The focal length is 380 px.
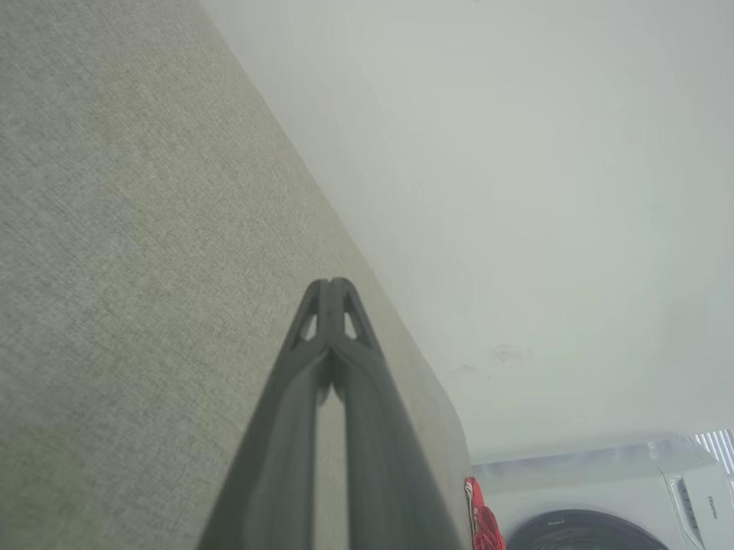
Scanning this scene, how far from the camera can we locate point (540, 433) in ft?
3.73

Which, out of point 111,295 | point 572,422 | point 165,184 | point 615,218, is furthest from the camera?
point 572,422

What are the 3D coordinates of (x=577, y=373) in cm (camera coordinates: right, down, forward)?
(51.9, 24.2, 94.3)

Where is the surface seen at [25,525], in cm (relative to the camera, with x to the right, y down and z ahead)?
(-11.7, 8.7, 11.8)

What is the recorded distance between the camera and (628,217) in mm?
664

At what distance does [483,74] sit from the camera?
53.9 cm

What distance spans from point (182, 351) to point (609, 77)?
64.3 cm

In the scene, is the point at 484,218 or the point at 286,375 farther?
the point at 484,218

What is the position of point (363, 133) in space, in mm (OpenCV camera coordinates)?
(-5, -235, 609)

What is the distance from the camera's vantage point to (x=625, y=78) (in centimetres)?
52.5

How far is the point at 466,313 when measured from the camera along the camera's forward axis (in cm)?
85.0

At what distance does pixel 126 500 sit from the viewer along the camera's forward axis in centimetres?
14.8

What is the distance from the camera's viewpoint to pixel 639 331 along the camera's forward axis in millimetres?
835

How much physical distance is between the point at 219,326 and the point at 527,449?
1260mm

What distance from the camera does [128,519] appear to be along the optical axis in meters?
0.15

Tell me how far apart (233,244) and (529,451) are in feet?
4.17

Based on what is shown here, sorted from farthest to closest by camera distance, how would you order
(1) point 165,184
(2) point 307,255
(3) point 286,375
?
1. (2) point 307,255
2. (1) point 165,184
3. (3) point 286,375

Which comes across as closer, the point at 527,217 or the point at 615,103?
the point at 615,103

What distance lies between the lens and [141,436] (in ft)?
0.52

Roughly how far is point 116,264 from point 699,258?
912 millimetres

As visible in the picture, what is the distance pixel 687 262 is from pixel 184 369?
0.88m

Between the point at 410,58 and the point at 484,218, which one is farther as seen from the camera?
the point at 484,218

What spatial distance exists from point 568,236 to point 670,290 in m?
0.26
